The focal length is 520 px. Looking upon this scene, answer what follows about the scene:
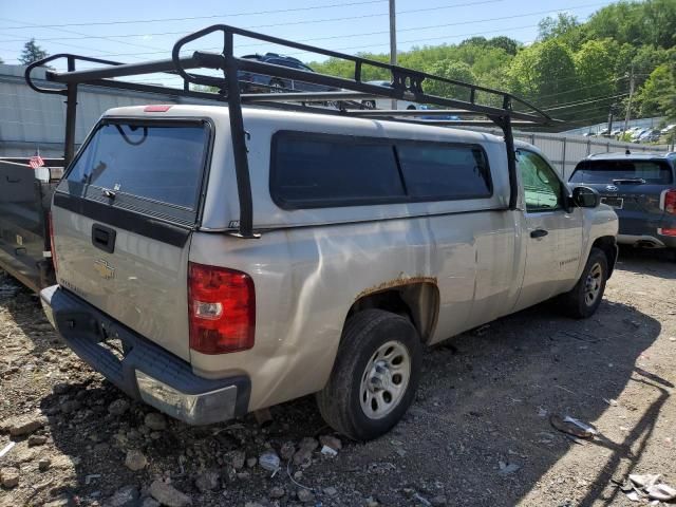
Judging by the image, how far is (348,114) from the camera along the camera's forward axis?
4.55 meters

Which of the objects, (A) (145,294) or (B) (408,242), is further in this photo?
(B) (408,242)

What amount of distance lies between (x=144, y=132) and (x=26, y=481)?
78.8 inches

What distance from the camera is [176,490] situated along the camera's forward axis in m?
2.66

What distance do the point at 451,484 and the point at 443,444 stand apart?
0.37 meters

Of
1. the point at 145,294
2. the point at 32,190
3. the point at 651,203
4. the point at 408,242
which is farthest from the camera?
the point at 651,203

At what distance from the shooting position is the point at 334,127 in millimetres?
2971

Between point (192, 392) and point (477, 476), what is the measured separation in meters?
1.69

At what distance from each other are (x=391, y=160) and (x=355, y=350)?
1.21 m

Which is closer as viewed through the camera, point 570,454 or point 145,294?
point 145,294

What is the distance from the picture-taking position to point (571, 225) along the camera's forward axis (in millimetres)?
4902

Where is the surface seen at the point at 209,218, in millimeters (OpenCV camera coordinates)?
(-577, -159, 2346)

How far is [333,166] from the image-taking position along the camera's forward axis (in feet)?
9.68

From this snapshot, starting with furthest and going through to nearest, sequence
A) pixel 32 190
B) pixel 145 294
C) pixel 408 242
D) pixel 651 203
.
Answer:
pixel 651 203 > pixel 32 190 > pixel 408 242 > pixel 145 294

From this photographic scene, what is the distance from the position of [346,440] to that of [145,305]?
1.46 metres

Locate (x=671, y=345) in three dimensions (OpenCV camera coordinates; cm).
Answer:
(323, 90, 506)

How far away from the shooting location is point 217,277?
2303 mm

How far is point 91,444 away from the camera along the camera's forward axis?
3.04 metres

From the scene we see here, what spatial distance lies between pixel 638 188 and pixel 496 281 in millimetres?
5657

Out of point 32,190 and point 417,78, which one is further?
point 32,190

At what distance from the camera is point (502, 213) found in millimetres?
3959

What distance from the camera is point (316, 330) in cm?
266

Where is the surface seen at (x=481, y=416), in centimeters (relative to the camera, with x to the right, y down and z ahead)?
(98, 112, 359)
